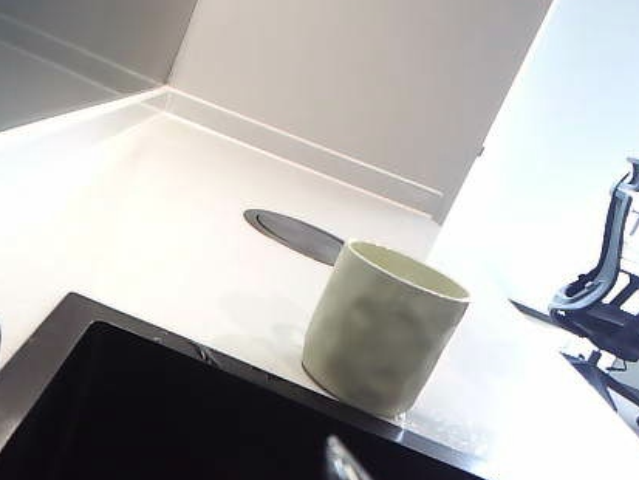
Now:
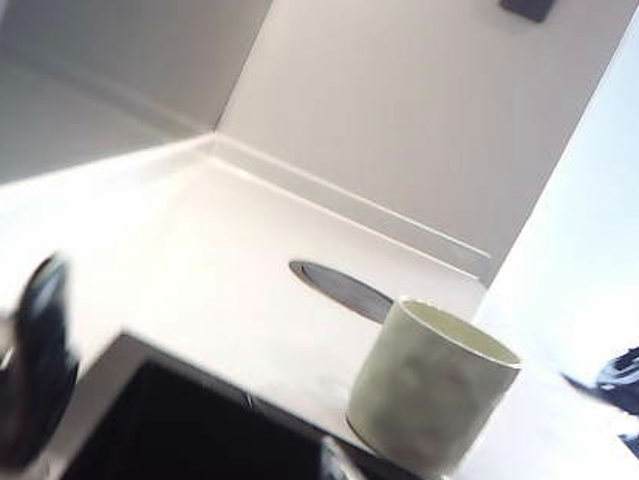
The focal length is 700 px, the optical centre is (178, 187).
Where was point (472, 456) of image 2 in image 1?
[425, 391]
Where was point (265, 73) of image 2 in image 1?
[214, 22]
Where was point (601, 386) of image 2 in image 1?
[553, 312]
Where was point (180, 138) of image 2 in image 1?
[130, 92]
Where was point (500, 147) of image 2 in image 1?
[449, 87]
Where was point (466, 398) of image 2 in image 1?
[417, 336]
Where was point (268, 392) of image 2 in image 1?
[222, 344]
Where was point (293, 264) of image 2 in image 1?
[247, 214]
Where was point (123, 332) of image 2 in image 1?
[69, 293]
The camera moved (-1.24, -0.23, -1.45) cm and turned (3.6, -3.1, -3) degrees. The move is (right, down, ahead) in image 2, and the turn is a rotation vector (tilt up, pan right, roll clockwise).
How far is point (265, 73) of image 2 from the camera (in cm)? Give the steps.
In image 1: (214, 22)
Lens distortion: small
Without the rotation = (214, 22) rotated by (-3.6, 3.1, 3) degrees = (259, 70)
Shift in x = 259 - 265 = -6 px, too small to triangulate
Depth ≈ 132.7 cm
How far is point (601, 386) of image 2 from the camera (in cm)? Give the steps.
In image 1: (553, 312)
Lens distortion: small
Without the rotation = (553, 312) rotated by (-3.6, 3.1, 3) degrees = (601, 384)
Shift in y = 384 - 386 = -2 px, too small to triangulate
Depth ≈ 305.8 cm
